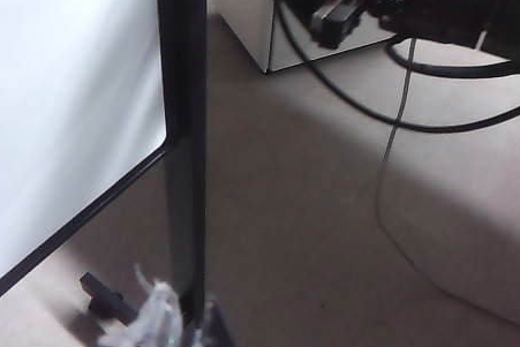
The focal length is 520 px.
- the whiteboard at (13, 88) offset from fingertips along pointing direction (inches): 8
- the whiteboard at (13, 88) left or right of hand: left
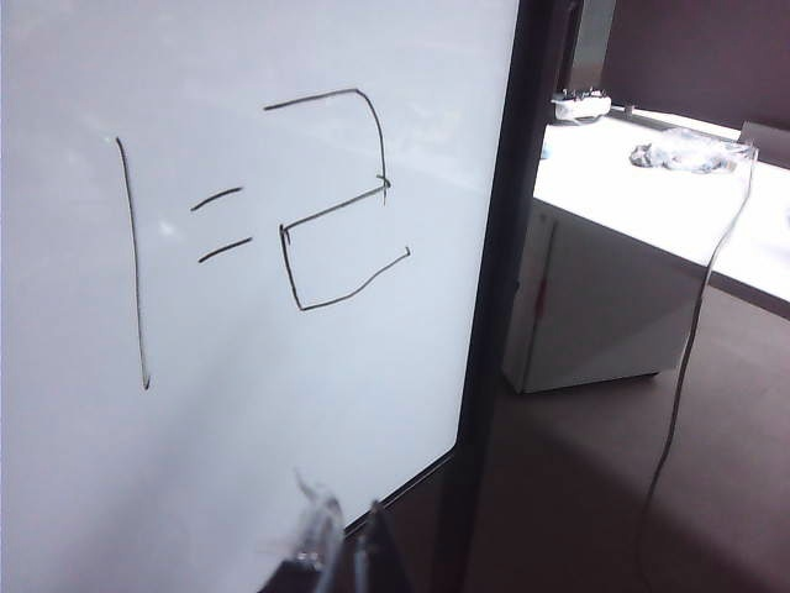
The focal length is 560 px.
- the whiteboard at (161, 487) offset from fingertips along pointing direction (inches): 6
- the whiteboard at (161, 487) left or right of hand: left
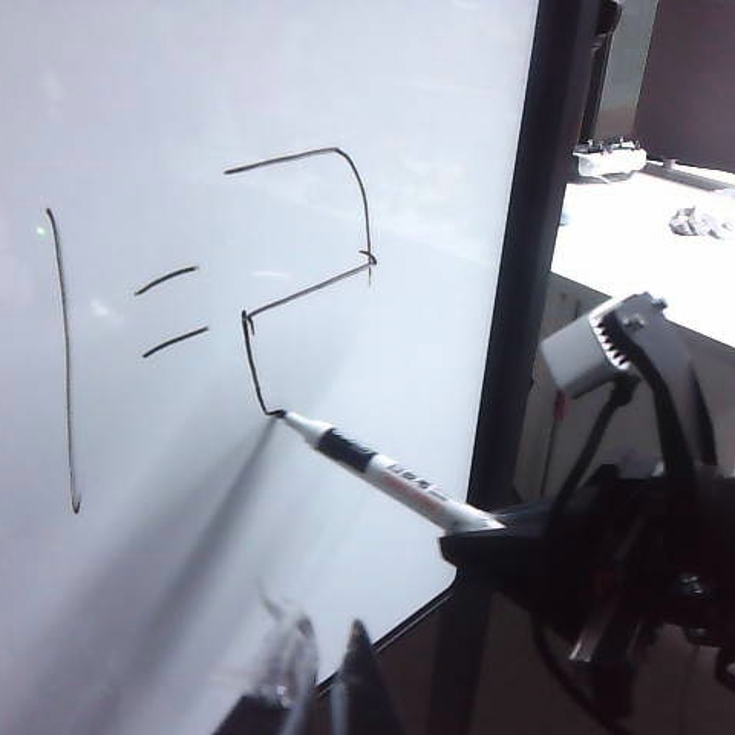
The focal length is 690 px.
- the whiteboard at (111, 616) offset from fingertips along pointing direction (inches): 7
- the marker pen at (417, 493) left or right of hand: right
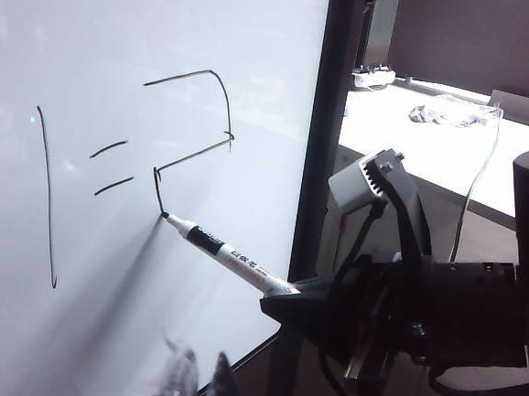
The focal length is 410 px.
- the marker pen at (224, 253) offset from fingertips along pointing direction (inches): 8
- the whiteboard at (74, 351) left or right of hand: left
